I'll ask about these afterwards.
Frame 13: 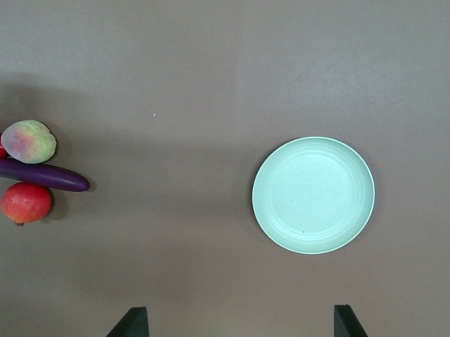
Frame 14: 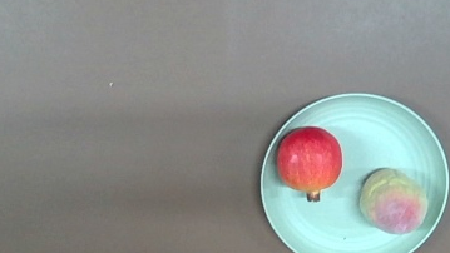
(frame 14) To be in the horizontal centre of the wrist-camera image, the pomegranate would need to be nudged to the left.
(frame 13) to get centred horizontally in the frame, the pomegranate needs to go right.
